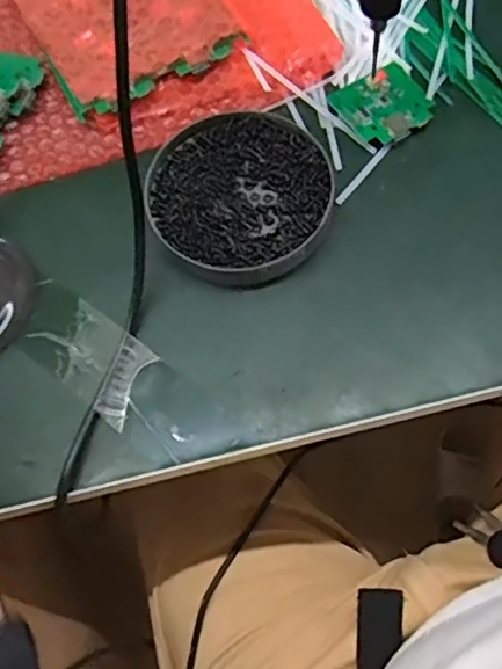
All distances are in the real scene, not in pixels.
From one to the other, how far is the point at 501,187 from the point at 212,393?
0.741ft

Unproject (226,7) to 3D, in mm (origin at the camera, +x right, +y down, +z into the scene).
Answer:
(-17, -226, 441)

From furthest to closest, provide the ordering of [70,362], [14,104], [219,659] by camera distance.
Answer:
[219,659], [14,104], [70,362]

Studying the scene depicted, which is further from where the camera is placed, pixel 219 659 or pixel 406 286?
pixel 219 659

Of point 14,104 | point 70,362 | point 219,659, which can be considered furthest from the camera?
point 219,659

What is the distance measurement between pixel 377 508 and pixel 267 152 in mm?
741

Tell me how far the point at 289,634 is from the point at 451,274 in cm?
27.5

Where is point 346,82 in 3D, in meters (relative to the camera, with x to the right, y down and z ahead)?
(0.066, -0.174, 0.439)

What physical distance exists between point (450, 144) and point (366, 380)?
172 millimetres

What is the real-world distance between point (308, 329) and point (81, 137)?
20.2 cm

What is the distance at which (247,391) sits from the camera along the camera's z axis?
372mm

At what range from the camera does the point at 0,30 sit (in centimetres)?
48.3

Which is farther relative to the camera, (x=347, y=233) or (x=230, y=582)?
(x=230, y=582)

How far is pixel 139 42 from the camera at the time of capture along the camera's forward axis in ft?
1.44

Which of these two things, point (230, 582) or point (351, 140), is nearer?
point (351, 140)

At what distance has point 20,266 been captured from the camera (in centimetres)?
41.6

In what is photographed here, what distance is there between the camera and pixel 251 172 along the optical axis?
0.41 meters

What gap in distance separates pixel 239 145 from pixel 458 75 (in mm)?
162

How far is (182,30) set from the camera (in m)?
0.44

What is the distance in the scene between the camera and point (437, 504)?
3.295ft

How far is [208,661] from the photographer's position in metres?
0.49

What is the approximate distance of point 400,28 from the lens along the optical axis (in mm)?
449

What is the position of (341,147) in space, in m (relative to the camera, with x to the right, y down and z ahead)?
(0.060, -0.124, 0.423)
